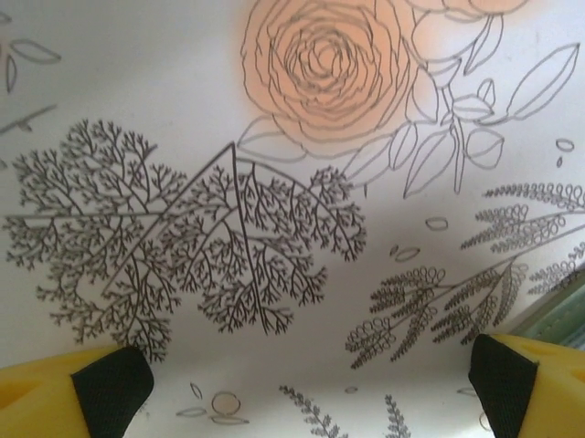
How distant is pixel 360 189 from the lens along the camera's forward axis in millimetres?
84

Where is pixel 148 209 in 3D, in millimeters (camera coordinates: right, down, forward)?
(-35, -2, 84)

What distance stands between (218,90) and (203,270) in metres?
0.04

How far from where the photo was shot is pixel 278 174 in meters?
0.08

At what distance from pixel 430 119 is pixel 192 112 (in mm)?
54

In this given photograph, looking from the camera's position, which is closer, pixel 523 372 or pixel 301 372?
pixel 523 372

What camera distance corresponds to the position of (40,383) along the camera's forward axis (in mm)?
67

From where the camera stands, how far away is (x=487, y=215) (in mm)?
86

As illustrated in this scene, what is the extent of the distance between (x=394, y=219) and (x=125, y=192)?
6.4 centimetres

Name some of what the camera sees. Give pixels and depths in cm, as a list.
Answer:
- flowered tablecloth (138, 91): 7.9 cm

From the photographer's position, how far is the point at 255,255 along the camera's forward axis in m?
0.09

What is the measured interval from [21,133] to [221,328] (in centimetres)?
6.5

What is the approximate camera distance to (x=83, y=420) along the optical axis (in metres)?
0.07

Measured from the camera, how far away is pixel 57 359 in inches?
3.07

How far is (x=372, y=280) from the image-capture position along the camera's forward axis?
89mm

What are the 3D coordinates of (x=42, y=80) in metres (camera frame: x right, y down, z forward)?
(-0.057, -0.031, 0.079)
